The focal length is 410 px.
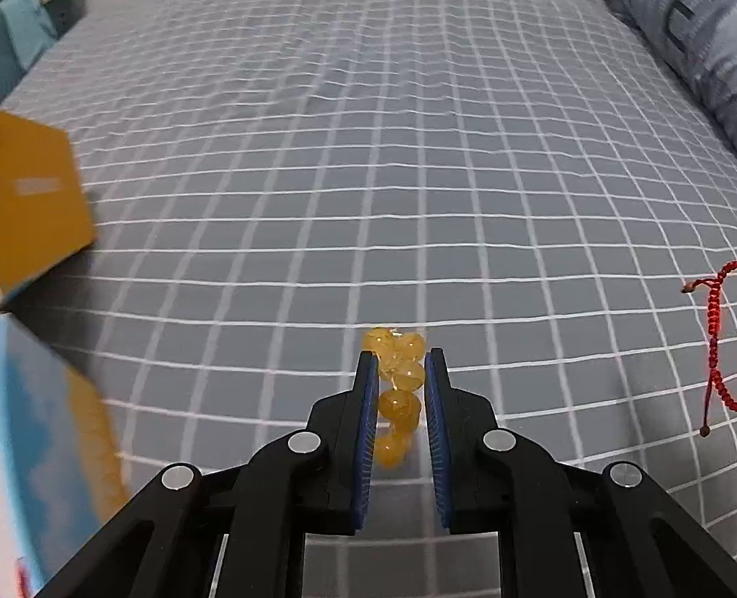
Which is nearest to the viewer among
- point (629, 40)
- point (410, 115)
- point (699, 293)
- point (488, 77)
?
point (699, 293)

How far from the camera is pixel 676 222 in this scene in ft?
1.12

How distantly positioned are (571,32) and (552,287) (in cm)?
64.0

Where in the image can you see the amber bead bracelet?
(399, 404)

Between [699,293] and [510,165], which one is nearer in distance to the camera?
[699,293]

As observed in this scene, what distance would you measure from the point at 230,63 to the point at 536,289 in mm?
586

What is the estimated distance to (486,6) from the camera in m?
0.64

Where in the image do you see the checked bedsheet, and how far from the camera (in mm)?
(403, 151), 416 mm

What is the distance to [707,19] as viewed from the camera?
37.8 centimetres

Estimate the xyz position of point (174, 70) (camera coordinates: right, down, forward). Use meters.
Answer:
(-0.346, -0.386, 0.575)

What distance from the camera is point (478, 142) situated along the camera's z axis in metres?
0.43

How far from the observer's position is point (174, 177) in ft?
1.33

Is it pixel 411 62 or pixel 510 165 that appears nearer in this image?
pixel 510 165

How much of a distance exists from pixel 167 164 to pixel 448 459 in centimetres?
46.5

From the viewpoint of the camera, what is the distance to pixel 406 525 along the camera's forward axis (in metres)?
0.21

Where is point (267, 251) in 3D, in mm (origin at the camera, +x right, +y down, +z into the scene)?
(-85, -39, 336)

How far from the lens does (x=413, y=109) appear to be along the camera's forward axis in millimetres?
468

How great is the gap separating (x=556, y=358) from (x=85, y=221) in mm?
436

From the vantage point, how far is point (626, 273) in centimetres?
30.8
